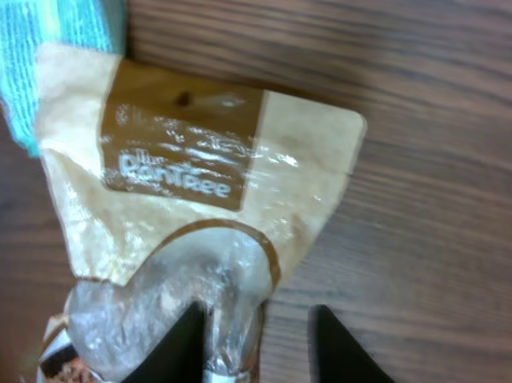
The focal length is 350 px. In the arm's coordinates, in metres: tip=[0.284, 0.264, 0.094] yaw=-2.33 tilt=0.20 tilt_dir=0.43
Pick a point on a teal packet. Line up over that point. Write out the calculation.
Teal packet: at (17, 23)
Going straight down, the gripper lands at: (300, 210)
Error right in the picture ≈ -0.134 m
Error up in the picture ≈ 0.083 m
Picture right, in the arm's axes = (cos(yaw), sin(yaw)) = (cos(-2.33), sin(-2.33)) = (-0.688, -0.725)
Picture up, in the arm's axes = (-sin(yaw), cos(yaw)) = (0.725, -0.688)
Move = error right × picture right + error up × picture up = -0.134 × (-0.688, -0.725) + 0.083 × (0.725, -0.688) = (0.152, 0.040) m
New position = tip + move = (0.284, 0.264) + (0.152, 0.040) = (0.436, 0.304) m
Distance to move = √(0.152² + 0.040²) = 0.157 m
Already lined up (within 0.02 m)? 0.157 ≥ 0.02, so no
